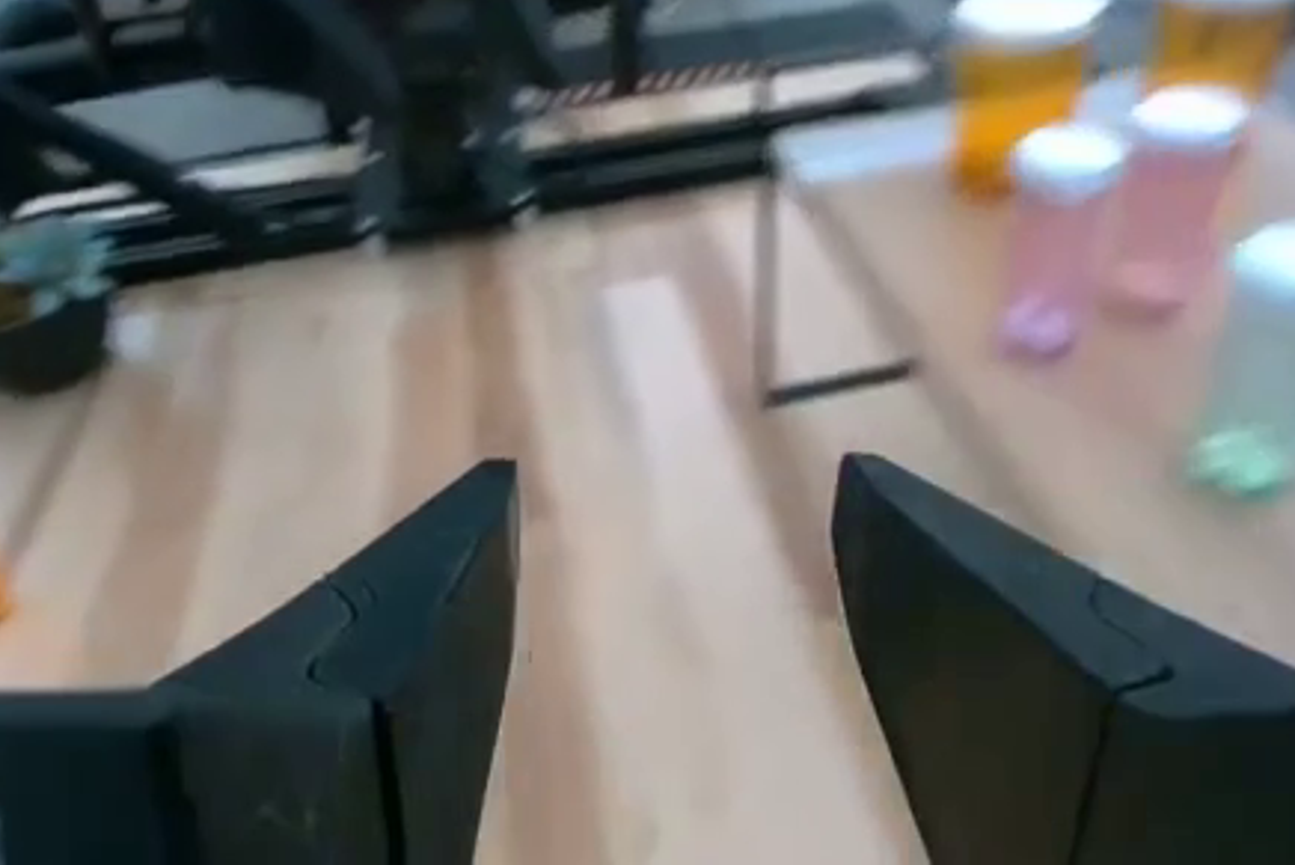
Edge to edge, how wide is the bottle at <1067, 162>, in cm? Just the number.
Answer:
2.2
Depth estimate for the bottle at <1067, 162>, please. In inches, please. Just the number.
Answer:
9.6
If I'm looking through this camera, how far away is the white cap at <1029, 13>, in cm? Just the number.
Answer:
32.1
